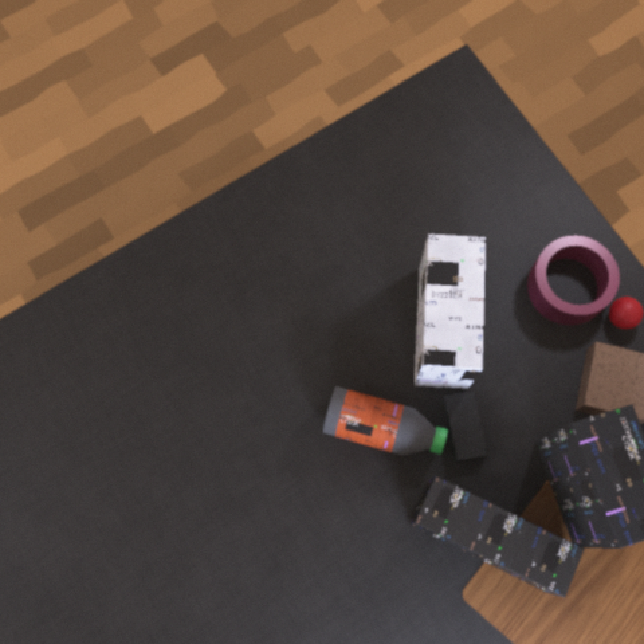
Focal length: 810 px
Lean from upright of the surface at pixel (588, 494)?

0°

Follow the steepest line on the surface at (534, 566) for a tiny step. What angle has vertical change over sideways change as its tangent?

0°

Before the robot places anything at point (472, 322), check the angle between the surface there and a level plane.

0°

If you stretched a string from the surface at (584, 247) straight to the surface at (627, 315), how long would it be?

9.7 cm

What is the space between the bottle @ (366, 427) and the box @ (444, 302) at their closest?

3.3 cm

